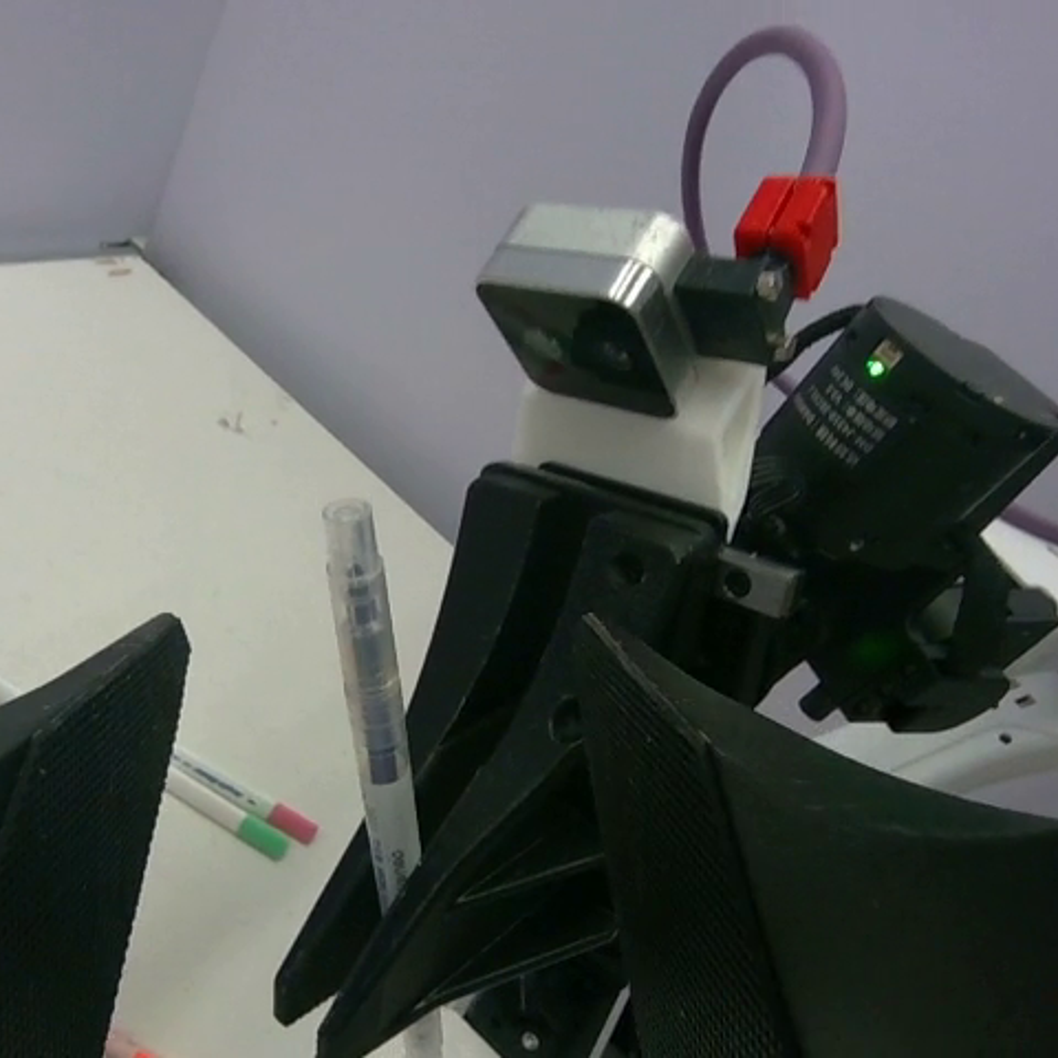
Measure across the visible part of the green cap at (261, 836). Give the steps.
True size ≈ 3.1 cm
Edges: (240, 823), (285, 851)
Size in the image = √((285 - 240)² + (851 - 823)²) = 53 px
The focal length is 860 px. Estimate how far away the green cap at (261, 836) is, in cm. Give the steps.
Depth = focal length · true size / size in the image = 860 · 3.1 / 53 = 50.3 cm
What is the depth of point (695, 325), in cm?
17.2
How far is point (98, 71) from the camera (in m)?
0.774
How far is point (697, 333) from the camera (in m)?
0.175
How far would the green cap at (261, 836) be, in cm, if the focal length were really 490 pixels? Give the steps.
Depth = focal length · true size / size in the image = 490 · 3.1 / 53 = 28.7 cm
